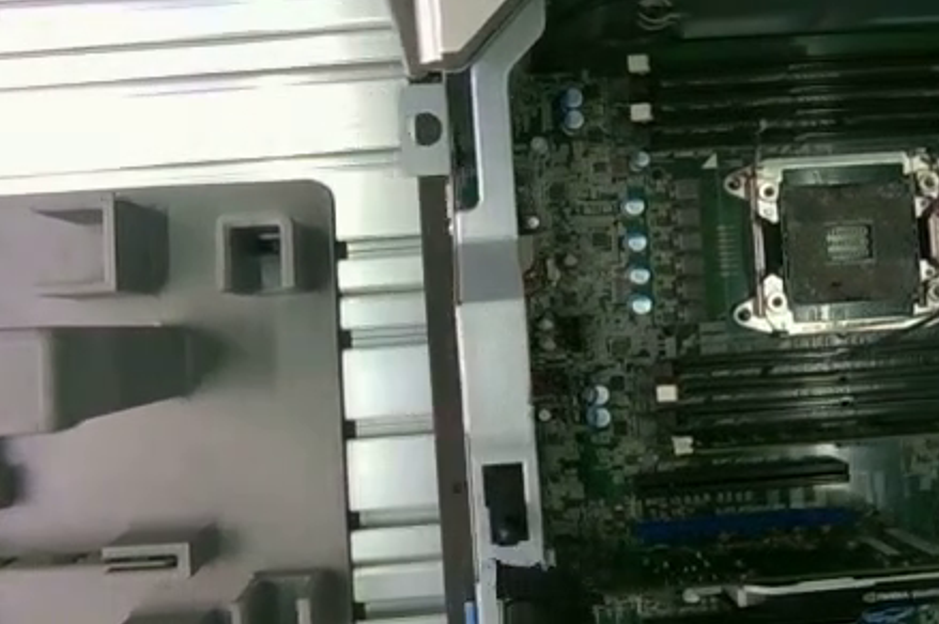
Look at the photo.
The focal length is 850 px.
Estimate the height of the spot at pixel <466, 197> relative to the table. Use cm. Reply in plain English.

Its height is 15.3 centimeters.

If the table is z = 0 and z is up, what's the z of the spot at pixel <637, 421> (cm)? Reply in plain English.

It's 1.9 centimeters up.

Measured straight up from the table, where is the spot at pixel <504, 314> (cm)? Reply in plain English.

Its height is 16.9 centimeters.

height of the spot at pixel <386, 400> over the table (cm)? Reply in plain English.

It's 0.0 centimeters up.

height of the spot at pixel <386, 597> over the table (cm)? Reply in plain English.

It's 0.0 centimeters up.

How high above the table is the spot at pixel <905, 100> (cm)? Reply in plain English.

Its height is 2.0 centimeters.

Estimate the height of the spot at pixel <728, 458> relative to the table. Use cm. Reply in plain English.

It's 1.7 centimeters up.

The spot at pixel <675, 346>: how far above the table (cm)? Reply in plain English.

Its height is 1.6 centimeters.

